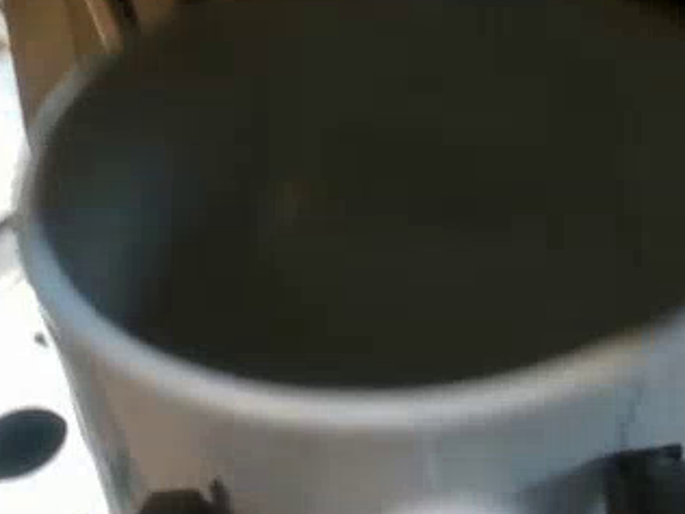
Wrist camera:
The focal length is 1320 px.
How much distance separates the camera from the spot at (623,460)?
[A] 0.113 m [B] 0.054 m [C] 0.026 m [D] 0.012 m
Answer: A
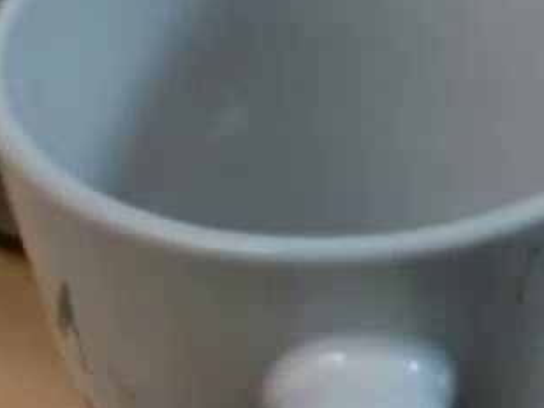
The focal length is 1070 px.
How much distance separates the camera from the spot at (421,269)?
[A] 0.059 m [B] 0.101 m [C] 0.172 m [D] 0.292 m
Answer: B
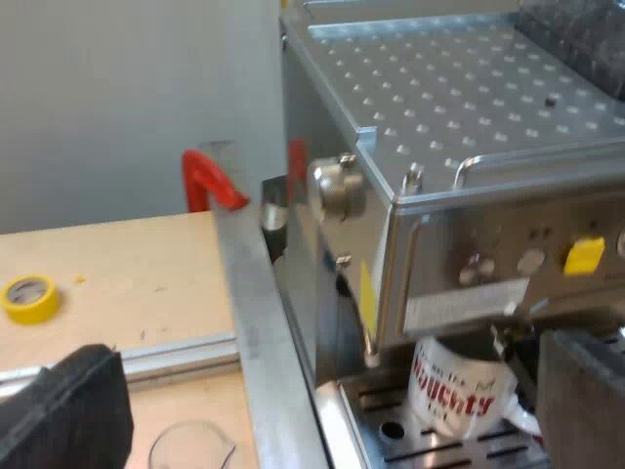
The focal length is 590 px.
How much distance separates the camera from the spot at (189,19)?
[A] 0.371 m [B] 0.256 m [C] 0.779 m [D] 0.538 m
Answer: C
